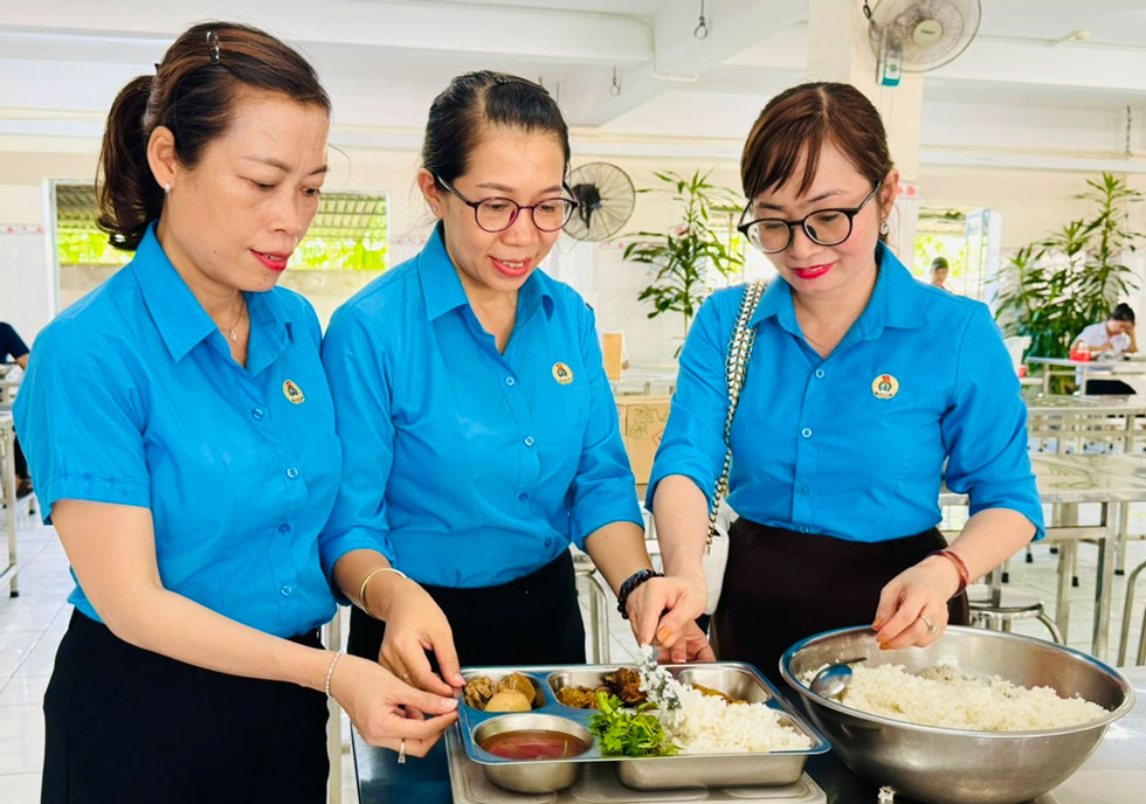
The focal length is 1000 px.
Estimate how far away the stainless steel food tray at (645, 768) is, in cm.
106.1
